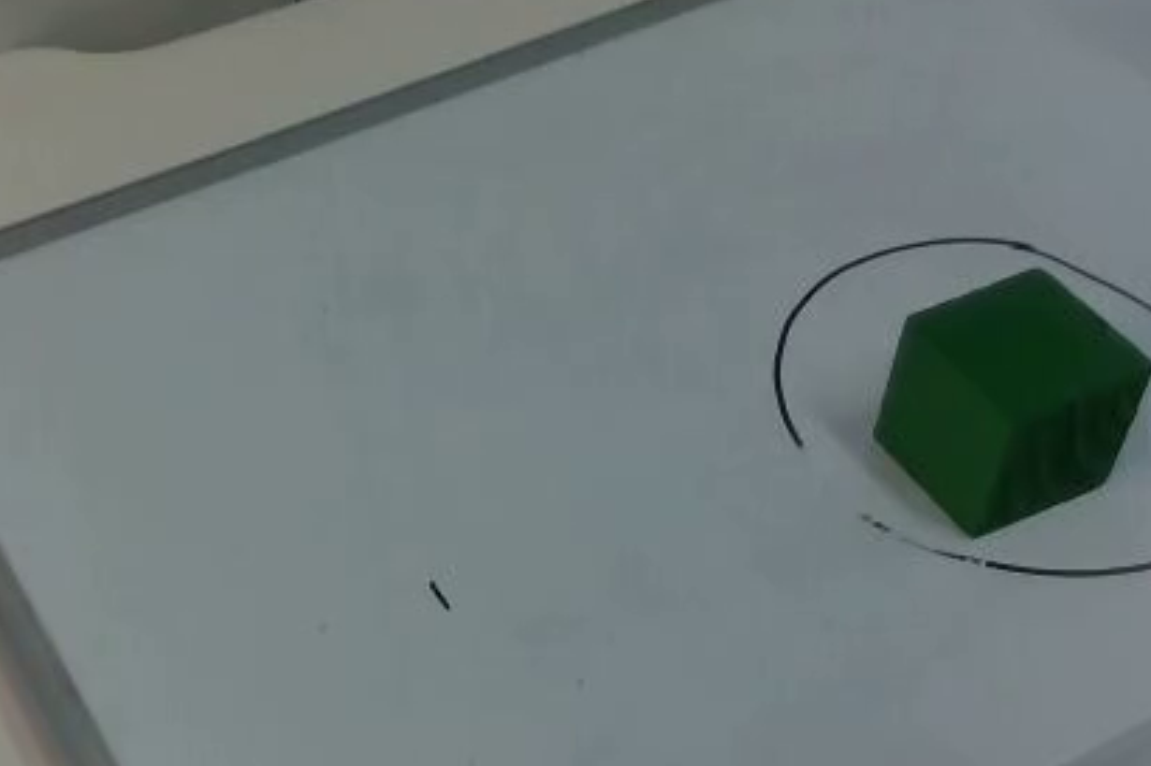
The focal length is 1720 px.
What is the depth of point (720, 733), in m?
0.470
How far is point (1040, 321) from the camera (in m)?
0.496
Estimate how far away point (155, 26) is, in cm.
75.5
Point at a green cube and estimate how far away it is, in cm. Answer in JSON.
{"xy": [1017, 391], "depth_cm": 47.8}
